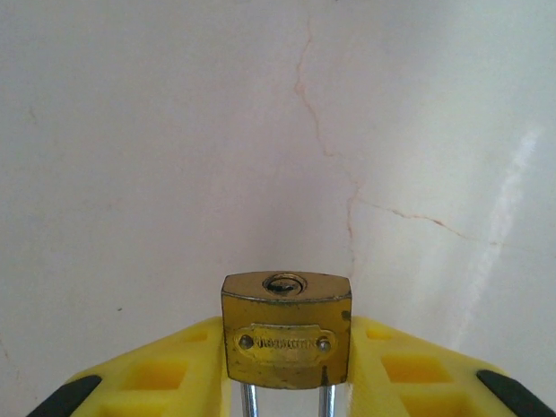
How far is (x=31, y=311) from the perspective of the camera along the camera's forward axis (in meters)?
0.148

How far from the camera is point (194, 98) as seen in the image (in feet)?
0.466

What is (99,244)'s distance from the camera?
0.478 feet

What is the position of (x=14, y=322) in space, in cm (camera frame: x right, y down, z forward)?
(-11.1, 4.8, 14.8)

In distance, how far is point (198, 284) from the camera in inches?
5.64

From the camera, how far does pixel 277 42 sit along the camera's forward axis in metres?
0.140

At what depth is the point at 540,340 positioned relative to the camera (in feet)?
0.442

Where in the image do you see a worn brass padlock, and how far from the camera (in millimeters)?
(286, 328), 77 millimeters

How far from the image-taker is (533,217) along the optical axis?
0.134 m

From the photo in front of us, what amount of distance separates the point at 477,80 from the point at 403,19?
0.038m

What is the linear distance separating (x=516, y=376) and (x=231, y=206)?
0.130 m

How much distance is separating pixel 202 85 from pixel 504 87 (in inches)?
4.67

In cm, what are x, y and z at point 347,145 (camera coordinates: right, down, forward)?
(2.7, -2.5, 13.8)

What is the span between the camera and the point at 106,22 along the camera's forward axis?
144mm

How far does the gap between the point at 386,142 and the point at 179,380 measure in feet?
0.359
